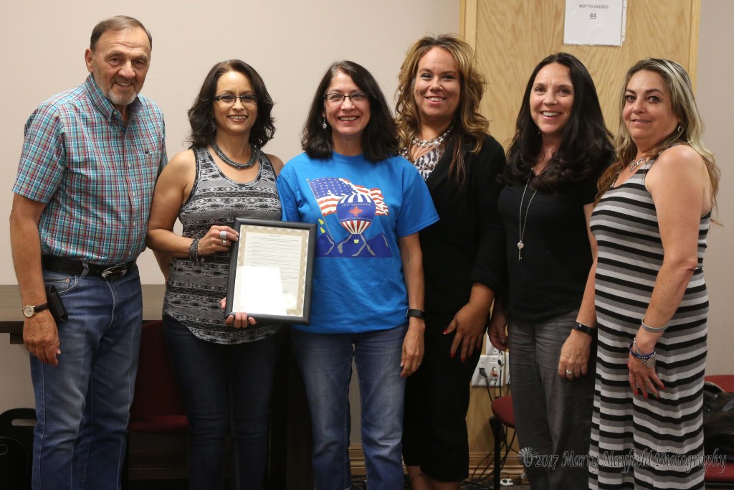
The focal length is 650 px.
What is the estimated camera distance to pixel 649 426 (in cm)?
188

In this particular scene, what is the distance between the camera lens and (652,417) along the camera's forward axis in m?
1.88

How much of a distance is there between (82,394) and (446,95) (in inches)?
62.5

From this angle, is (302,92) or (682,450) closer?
(682,450)

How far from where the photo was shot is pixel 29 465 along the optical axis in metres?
2.85

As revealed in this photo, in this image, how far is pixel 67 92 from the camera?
2.14 meters

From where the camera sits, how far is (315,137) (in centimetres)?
224

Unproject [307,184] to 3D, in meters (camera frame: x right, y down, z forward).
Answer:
(-0.20, -0.20, 2.14)

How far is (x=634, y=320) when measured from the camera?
1.90m

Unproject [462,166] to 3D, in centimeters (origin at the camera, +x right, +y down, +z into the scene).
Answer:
(33, -27, 227)

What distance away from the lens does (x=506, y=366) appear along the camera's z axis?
128 inches

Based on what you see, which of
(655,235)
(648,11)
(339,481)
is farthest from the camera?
(648,11)

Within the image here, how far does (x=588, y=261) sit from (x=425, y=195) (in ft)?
1.86

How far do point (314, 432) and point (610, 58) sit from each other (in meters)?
2.19

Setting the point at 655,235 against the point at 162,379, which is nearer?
the point at 655,235

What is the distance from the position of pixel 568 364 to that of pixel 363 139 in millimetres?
984

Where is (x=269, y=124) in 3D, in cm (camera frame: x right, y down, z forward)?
(-36, -44, 242)

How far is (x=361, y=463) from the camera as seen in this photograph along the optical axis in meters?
3.42

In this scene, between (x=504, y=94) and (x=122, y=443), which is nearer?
(x=122, y=443)

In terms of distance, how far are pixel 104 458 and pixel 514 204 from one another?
1.68 m

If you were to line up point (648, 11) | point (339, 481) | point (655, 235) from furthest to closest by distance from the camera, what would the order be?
point (648, 11), point (339, 481), point (655, 235)

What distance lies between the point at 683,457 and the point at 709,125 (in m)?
2.17

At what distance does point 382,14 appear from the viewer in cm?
331
